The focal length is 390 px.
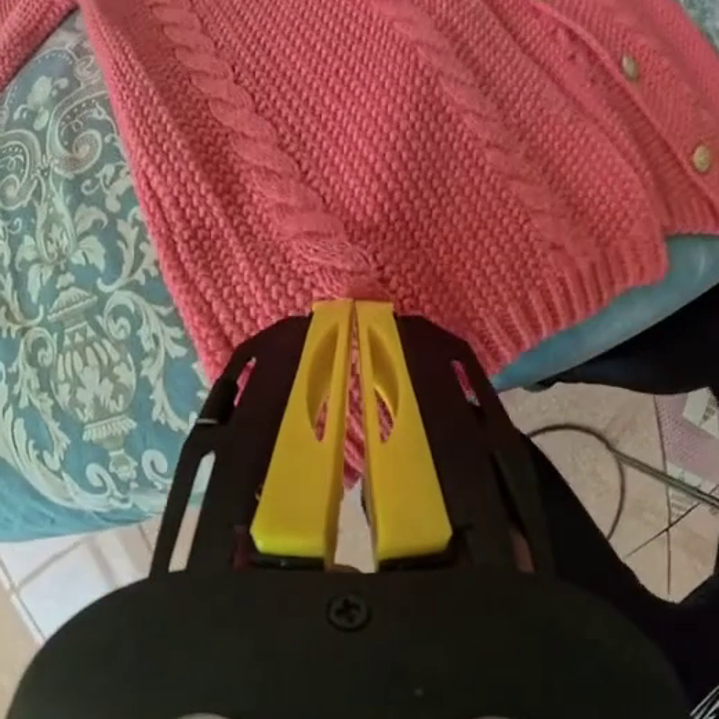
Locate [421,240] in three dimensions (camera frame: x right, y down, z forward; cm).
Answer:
(3.2, -6.0, 18.9)

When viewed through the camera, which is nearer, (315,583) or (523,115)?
(315,583)

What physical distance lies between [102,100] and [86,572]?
3.507ft

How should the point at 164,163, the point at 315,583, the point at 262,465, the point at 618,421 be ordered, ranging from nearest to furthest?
the point at 315,583 → the point at 262,465 → the point at 164,163 → the point at 618,421

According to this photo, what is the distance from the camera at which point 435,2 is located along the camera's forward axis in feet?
0.59

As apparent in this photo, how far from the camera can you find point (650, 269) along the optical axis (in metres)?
0.18

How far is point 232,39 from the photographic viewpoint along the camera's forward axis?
187 millimetres

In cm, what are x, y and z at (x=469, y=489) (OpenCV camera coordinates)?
(2.2, 2.6, 7.3)

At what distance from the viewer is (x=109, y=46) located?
0.17 meters

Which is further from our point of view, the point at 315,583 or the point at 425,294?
the point at 425,294

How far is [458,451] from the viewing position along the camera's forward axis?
8.0cm

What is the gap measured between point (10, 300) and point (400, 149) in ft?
0.91

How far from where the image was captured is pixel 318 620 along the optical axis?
0.05 meters

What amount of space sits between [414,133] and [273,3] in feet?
0.48

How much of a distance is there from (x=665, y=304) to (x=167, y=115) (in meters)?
0.34

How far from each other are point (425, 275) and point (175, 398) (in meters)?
0.15

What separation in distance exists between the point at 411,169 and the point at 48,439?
0.912 feet

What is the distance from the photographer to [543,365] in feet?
0.73

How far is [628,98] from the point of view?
20.0 cm

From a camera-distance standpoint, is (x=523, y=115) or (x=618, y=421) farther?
(x=618, y=421)

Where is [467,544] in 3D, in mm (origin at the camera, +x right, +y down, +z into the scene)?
(19, 34, 65)

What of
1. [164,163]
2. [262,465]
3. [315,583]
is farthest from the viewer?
[164,163]

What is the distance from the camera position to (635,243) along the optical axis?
0.19 metres
